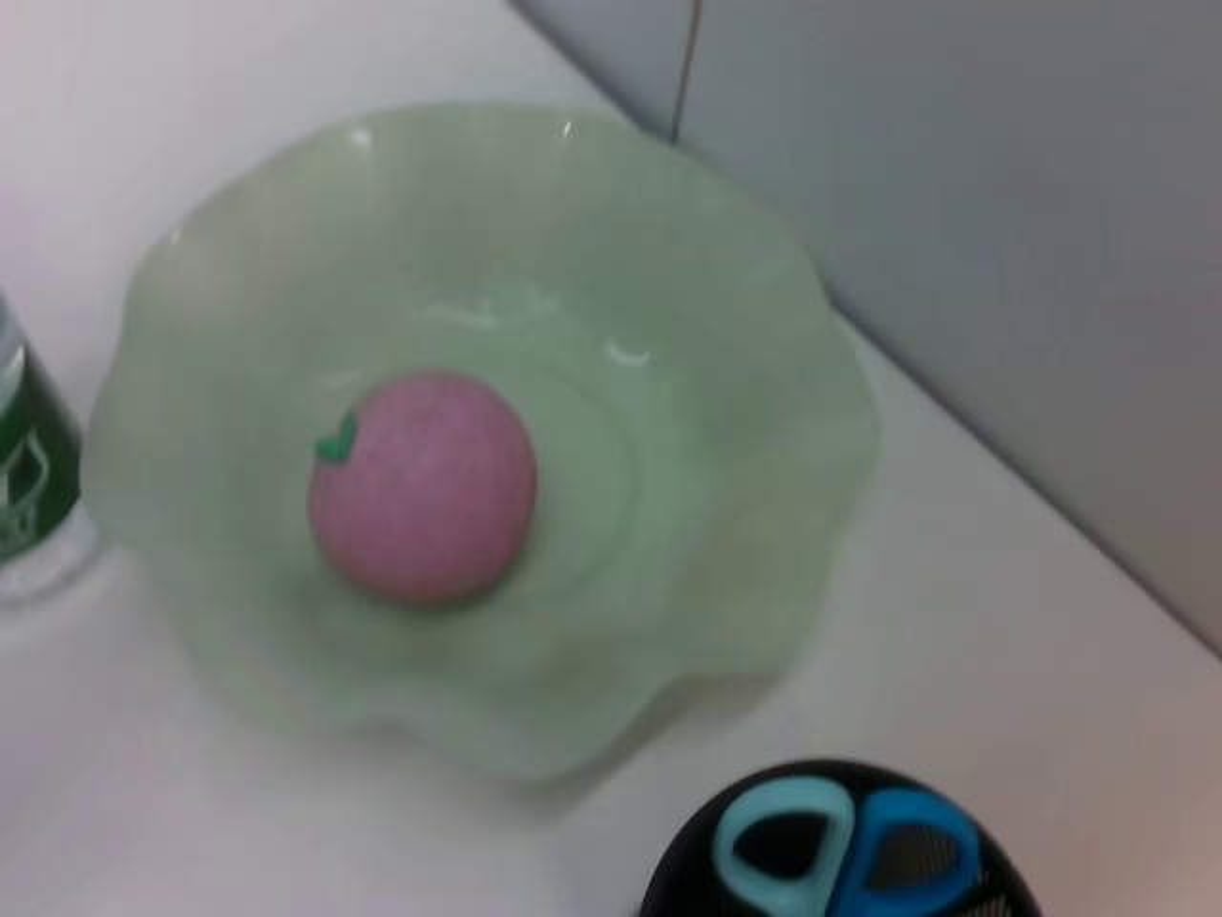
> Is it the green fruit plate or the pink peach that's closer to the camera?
the pink peach
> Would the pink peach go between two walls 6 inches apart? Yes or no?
yes
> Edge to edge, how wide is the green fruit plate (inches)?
8.3 inches
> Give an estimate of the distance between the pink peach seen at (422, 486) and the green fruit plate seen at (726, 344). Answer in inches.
4.7 inches
